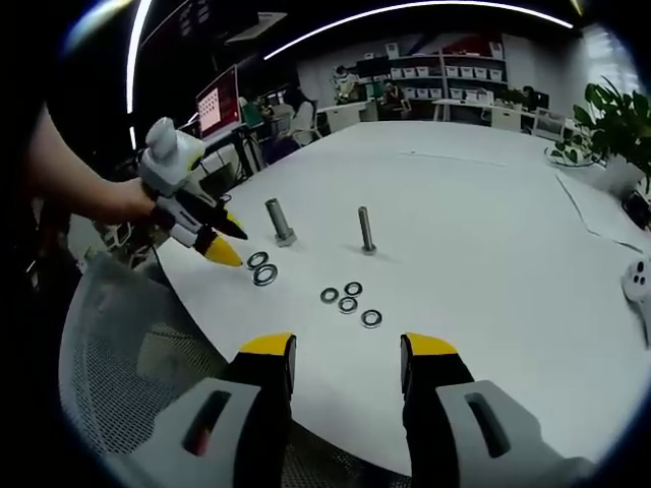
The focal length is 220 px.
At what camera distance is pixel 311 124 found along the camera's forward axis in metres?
2.233

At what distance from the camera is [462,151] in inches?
18.89

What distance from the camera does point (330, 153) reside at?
0.665 meters

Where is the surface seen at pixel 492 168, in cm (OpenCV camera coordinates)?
(35.2, -16.9, 38.1)

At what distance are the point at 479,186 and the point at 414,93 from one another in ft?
17.012

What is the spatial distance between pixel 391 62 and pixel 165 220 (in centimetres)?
419.4

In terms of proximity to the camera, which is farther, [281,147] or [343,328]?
[281,147]

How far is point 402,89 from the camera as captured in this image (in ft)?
13.253

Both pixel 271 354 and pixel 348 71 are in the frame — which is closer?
pixel 271 354

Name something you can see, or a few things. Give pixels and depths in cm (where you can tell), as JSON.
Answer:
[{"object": "mesh chair", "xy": [122, 356]}, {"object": "shelf bins", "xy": [428, 71], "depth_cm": 343.4}]

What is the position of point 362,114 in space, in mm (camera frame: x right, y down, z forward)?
(421, -2372, 3484)

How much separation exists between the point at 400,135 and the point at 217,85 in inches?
29.90

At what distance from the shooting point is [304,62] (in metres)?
4.058

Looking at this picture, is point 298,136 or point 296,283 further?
point 298,136

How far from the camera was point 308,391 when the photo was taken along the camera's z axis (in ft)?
0.470

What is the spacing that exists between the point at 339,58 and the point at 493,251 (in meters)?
5.730

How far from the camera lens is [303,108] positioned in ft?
6.838

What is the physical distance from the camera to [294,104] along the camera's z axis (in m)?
2.112
